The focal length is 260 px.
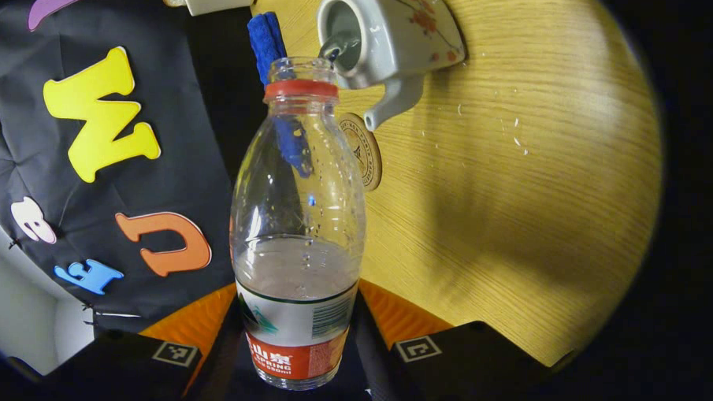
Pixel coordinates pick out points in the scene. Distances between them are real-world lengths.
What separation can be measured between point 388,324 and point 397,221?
22.3 centimetres

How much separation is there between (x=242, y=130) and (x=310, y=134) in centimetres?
53.6

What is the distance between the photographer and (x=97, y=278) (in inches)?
20.21

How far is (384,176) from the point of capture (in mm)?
298

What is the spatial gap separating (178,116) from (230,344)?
58.8 centimetres

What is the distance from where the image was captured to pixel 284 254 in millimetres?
85

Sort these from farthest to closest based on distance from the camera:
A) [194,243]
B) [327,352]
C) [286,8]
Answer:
[194,243] > [286,8] > [327,352]

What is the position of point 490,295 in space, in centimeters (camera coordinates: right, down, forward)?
(13.3, 10.3, 20.1)

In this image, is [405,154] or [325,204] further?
[405,154]

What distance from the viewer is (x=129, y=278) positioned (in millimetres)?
575

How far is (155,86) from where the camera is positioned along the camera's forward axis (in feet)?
1.251

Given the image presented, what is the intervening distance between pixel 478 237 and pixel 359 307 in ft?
0.437

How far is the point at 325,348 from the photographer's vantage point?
0.102 m

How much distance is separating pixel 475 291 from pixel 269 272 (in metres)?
0.215

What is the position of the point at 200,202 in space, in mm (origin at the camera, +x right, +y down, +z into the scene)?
(-407, 14, 572)

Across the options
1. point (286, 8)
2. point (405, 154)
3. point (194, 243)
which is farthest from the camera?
point (194, 243)

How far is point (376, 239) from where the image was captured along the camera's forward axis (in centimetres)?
38.6

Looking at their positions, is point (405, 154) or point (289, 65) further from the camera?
point (405, 154)

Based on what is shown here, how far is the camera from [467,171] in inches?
7.26

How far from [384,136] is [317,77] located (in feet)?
0.594

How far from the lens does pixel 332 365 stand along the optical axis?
4.63 inches

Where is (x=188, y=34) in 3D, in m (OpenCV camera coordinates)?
(-0.355, -0.431, 0.353)

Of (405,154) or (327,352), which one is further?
(405,154)
